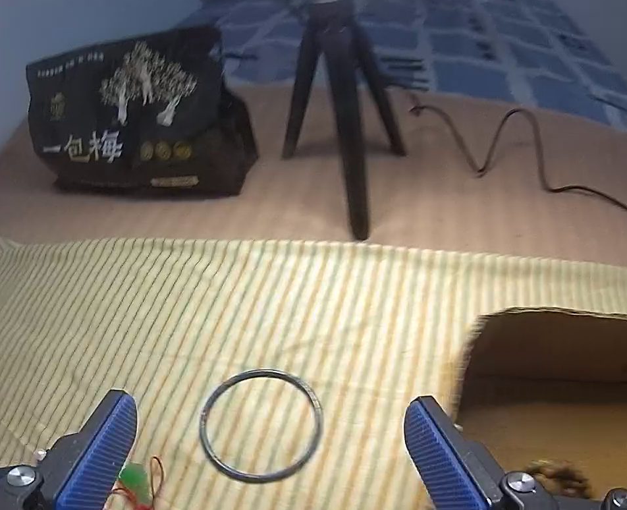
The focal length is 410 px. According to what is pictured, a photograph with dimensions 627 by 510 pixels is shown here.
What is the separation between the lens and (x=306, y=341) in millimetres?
249

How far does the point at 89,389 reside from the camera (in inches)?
9.25

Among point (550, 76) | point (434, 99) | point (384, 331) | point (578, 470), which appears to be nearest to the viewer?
point (578, 470)

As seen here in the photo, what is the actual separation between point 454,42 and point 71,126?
608 mm

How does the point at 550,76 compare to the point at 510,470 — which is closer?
the point at 510,470

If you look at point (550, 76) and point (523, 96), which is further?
point (550, 76)

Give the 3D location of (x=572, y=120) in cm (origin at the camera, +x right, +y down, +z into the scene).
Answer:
(32.2, -16.9, 40.6)

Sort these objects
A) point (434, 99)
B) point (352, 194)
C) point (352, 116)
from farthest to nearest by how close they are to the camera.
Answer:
1. point (434, 99)
2. point (352, 194)
3. point (352, 116)

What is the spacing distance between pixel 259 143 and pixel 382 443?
31.4 cm

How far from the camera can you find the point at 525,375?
0.682ft

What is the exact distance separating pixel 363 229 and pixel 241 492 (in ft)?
0.676

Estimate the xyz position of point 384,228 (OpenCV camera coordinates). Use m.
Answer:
(0.056, -0.021, 0.315)

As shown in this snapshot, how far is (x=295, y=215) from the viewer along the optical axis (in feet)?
1.087

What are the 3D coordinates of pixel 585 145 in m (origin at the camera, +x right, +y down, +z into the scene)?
(0.312, -0.128, 0.373)

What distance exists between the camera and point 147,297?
282mm

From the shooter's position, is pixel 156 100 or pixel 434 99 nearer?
pixel 156 100

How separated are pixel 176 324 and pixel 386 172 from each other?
22.3 centimetres

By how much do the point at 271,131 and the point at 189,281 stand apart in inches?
8.20

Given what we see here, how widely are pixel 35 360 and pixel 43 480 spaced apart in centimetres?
24.9

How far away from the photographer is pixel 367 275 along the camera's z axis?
27.9 cm

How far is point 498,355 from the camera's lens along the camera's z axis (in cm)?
20.1

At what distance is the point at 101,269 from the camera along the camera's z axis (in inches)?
12.00

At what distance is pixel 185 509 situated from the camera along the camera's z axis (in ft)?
0.600
